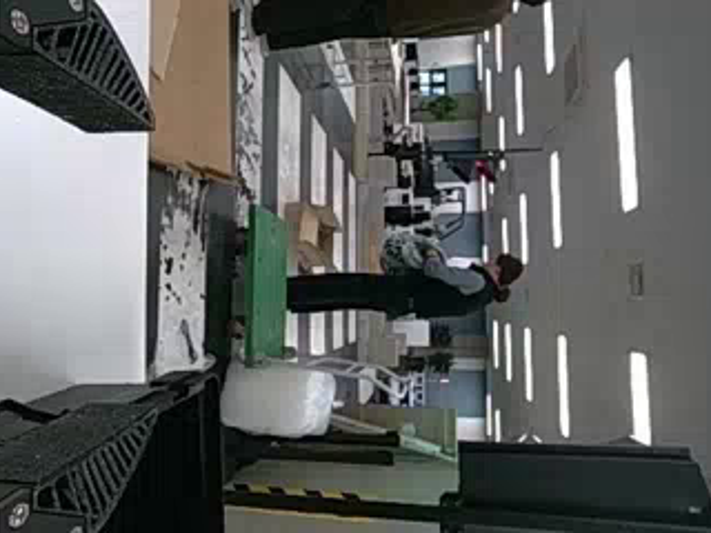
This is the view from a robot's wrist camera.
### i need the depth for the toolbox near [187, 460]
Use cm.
46.1 centimetres

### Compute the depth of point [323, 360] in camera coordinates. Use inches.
108.7 inches

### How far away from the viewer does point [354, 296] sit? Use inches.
121.5 inches

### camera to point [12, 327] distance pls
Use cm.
39.6 centimetres

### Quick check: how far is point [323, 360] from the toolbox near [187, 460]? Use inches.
91.6 inches

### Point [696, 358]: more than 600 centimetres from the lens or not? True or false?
false

